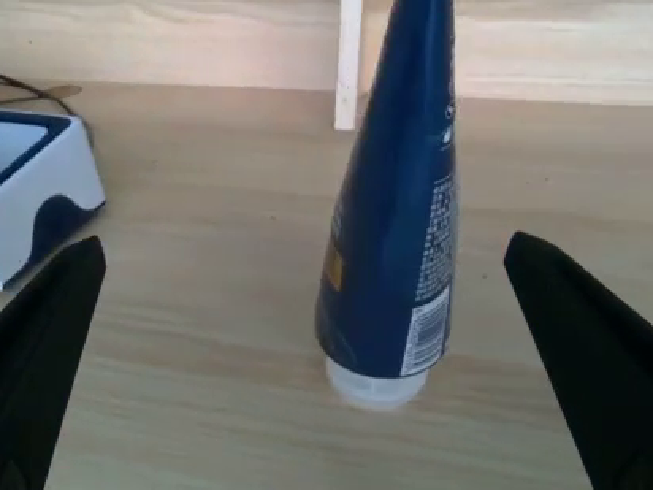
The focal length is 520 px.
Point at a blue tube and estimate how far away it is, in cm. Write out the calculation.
Location: (395, 225)
Opposite edges: (341, 192), (458, 203)
Size in the image = √((458 - 341)² + (203 - 192)²) = 118 px
Physical size ≈ 3.6 cm
Distance from the camera = focal length × physical size / size in the image = 520 × 3.6 / 118 = 15.9 cm
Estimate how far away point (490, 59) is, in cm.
49.3
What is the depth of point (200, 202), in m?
0.385
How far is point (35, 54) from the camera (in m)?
0.628
